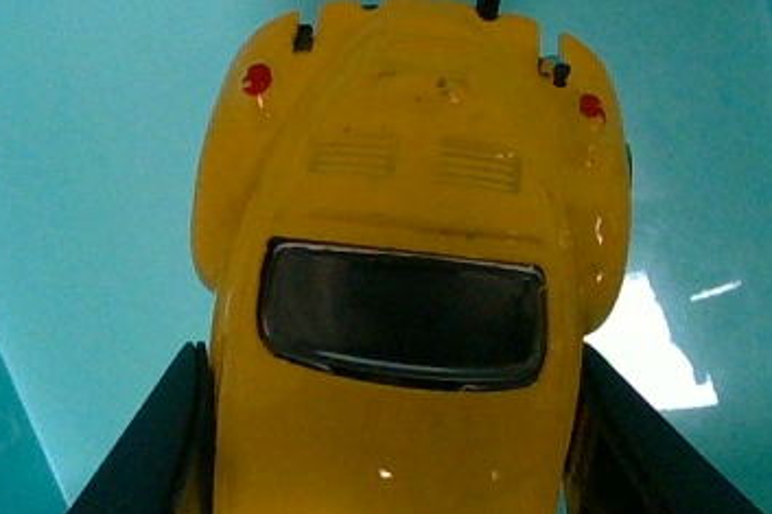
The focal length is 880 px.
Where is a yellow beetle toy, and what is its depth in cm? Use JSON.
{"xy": [405, 357], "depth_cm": 7.8}
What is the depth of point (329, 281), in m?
0.08
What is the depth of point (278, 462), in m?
0.08
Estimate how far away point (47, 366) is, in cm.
21.4
